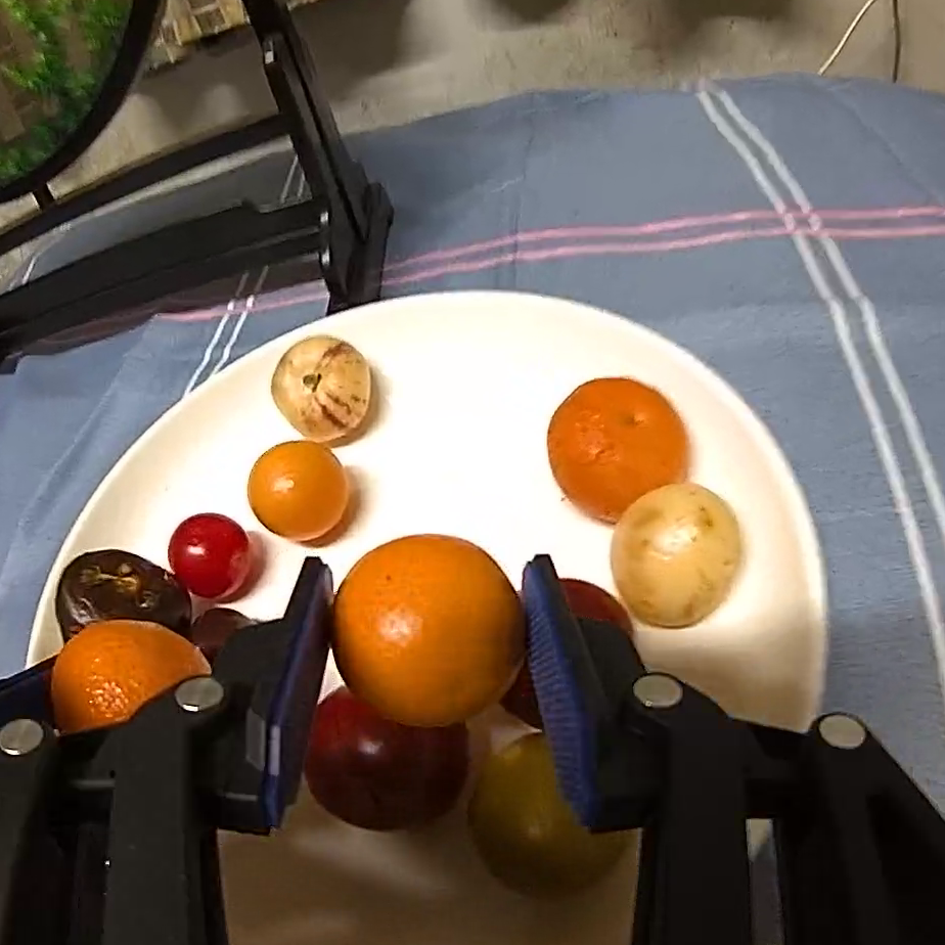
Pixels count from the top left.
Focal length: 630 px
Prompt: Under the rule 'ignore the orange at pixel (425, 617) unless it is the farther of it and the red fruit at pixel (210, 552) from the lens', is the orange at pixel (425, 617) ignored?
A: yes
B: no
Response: A

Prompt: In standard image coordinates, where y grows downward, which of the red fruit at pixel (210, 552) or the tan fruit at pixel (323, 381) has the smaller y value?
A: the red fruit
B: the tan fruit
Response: B

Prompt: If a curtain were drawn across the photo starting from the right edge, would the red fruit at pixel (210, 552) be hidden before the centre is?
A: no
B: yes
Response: A

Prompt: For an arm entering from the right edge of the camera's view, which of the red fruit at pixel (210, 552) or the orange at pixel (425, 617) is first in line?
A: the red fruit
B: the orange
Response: B

